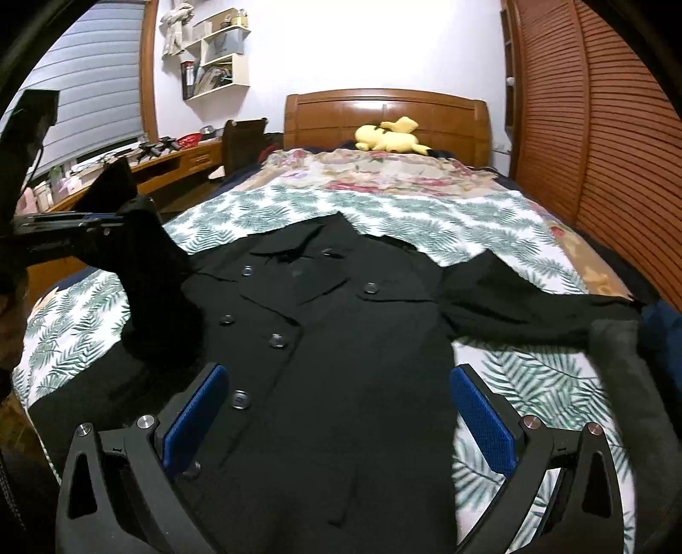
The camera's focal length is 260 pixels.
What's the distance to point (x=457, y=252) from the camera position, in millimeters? About 452 mm.
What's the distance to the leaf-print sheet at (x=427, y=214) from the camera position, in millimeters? About 614 mm.
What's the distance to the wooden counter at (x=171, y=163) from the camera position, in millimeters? About 1129 mm.
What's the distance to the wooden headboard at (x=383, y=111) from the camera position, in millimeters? About 1521 mm.
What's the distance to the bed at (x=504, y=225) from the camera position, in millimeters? About 530 mm.
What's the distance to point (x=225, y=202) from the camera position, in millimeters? About 760 mm.
